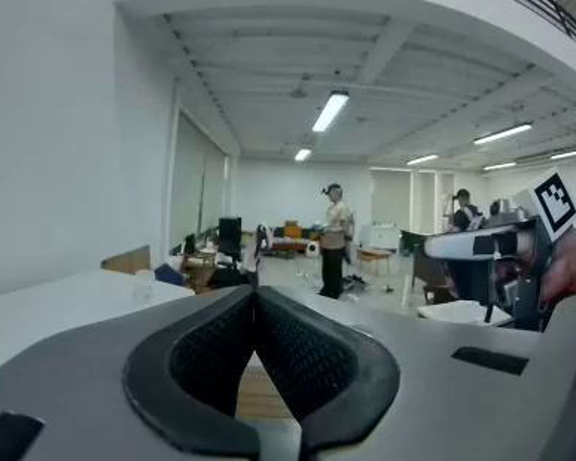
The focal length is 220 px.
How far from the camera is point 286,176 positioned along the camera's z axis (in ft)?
17.384

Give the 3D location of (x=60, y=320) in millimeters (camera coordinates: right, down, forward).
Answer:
(-676, 331, 489)

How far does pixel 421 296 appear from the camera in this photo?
3614 mm

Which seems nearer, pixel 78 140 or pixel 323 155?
pixel 78 140

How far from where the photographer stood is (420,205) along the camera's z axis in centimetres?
576.9

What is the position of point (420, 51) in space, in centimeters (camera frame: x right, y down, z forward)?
(136.7, -160.8, 161.2)

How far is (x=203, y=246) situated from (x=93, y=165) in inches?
132.09

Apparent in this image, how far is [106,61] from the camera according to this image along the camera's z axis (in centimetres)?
81.7

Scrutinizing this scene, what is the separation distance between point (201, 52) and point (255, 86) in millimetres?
914

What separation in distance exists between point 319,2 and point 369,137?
13.223 ft

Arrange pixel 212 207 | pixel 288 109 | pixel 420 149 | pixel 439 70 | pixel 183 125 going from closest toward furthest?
pixel 439 70
pixel 183 125
pixel 288 109
pixel 212 207
pixel 420 149

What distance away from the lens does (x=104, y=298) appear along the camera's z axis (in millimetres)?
706

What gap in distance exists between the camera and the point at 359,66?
1.961m

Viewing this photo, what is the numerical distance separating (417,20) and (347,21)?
59.3cm

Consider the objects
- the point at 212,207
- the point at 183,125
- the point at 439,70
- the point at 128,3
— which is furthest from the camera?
the point at 212,207

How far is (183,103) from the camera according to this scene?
7.519 ft

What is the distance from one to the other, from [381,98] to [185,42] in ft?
8.546

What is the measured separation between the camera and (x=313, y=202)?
5.469 meters

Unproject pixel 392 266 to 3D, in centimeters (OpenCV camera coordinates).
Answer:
(241.2, 89.7, 524.6)

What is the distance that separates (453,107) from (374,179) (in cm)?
281.3

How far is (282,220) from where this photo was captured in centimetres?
549.0

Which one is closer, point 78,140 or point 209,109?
point 78,140

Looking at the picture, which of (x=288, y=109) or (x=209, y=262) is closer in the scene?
(x=209, y=262)
